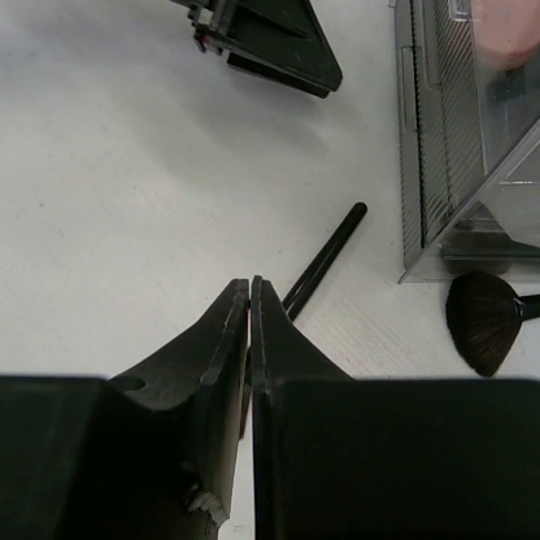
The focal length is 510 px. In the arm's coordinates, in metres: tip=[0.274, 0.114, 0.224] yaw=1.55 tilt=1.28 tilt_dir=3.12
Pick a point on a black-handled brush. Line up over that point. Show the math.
Black-handled brush: pixel (486, 312)
Spot straight below the gripper: (266, 378)
Gap right in the image: about 0.146 m
Gap up in the image: about 0.041 m
Image right, in the arm's axes = (cos(yaw), sin(yaw)) = (cos(1.55), sin(1.55)) = (0.021, 1.000)
Image up, in the arm's axes = (-sin(yaw), cos(yaw)) = (-1.000, 0.021)
Move = gap right * image right + gap up * image up = 0.146 * (0.021, 1.000) + 0.041 * (-1.000, 0.021) = (-0.038, 0.147) m
Target = tip + move = (0.274, 0.114) + (-0.038, 0.147) = (0.236, 0.261) m
Distance to move = sqrt((-0.038)^2 + 0.147^2) = 0.152 m
Lined up before the move (within 0.02 m)? 0.152 >= 0.02, so no
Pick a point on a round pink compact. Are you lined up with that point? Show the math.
Round pink compact: pixel (512, 14)
Spot straight below the gripper: (266, 378)
Gap right in the image: about 0.135 m
Gap up in the image: about 0.177 m
Image right, in the arm's axes = (cos(yaw), sin(yaw)) = (cos(1.55), sin(1.55)) = (0.021, 1.000)
Image up, in the arm's axes = (-sin(yaw), cos(yaw)) = (-1.000, 0.021)
Move = gap right * image right + gap up * image up = 0.135 * (0.021, 1.000) + 0.177 * (-1.000, 0.021) = (-0.174, 0.139) m
Target = tip + move = (0.274, 0.114) + (-0.174, 0.139) = (0.100, 0.253) m
Distance to move = sqrt((-0.174)^2 + 0.139^2) = 0.223 m
Lined up (within 0.02 m)? 0.223 >= 0.02, so no
